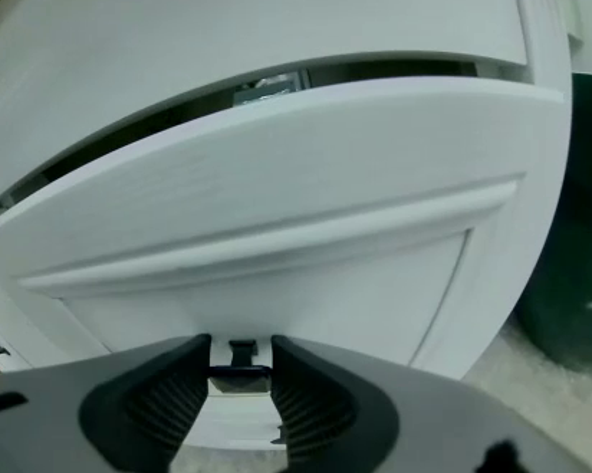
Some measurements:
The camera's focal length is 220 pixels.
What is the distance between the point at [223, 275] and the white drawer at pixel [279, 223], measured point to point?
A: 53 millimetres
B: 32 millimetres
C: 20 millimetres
B: 32 millimetres
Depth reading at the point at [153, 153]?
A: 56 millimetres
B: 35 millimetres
A: 56 millimetres
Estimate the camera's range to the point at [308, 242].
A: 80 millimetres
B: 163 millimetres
A: 80 millimetres
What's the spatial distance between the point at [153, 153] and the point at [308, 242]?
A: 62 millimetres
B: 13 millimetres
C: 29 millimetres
A: 62 millimetres
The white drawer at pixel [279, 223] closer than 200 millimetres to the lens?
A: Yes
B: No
A: Yes
